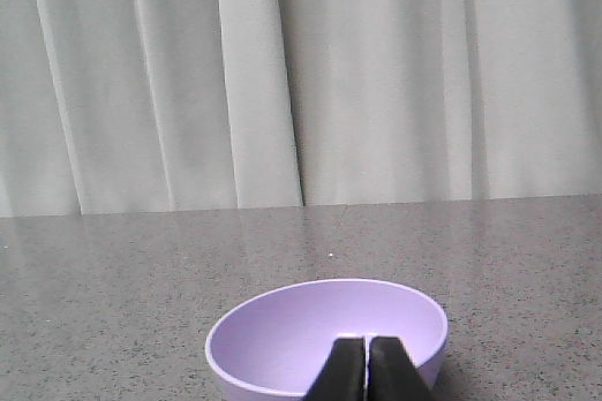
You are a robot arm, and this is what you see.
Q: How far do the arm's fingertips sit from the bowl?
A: 244 millimeters.
